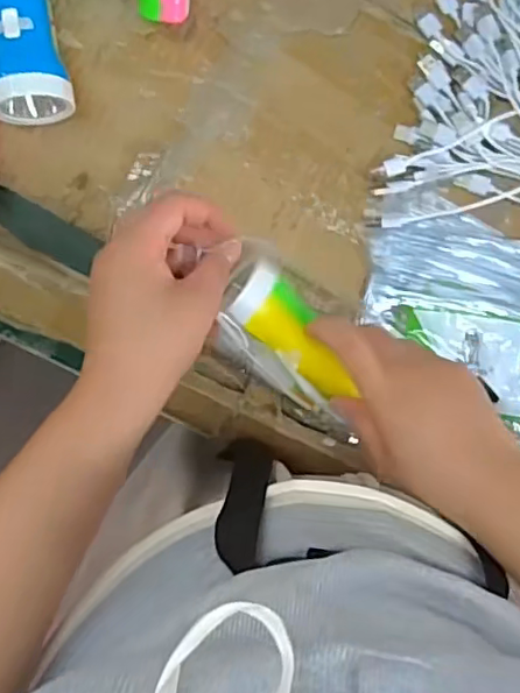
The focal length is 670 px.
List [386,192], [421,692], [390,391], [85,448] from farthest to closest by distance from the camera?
[386,192], [390,391], [85,448], [421,692]

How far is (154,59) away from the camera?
0.490 m

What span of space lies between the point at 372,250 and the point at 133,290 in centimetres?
21.0

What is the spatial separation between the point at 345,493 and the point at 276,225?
21.1 cm

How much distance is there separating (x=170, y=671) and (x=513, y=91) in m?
0.431

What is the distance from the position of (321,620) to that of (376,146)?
346 mm

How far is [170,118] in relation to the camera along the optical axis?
491mm

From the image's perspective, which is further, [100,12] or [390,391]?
[100,12]

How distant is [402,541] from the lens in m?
0.348

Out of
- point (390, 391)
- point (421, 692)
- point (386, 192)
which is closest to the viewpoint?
point (421, 692)

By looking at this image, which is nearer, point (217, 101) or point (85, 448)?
point (85, 448)

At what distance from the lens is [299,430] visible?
0.480 meters

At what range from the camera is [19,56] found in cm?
45.3

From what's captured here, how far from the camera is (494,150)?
0.468 meters

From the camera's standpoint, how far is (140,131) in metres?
0.492

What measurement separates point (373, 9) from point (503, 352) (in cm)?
27.5

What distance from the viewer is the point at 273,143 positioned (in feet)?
1.609

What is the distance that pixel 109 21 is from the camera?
0.486m

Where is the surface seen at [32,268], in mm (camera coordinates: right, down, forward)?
(-157, -57, 485)

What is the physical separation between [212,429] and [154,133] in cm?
22.0

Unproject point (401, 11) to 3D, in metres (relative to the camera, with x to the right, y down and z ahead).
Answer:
(0.107, -0.254, 0.477)

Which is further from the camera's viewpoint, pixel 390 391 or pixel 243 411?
pixel 243 411

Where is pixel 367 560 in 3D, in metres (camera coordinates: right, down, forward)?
(0.048, 0.091, 0.297)
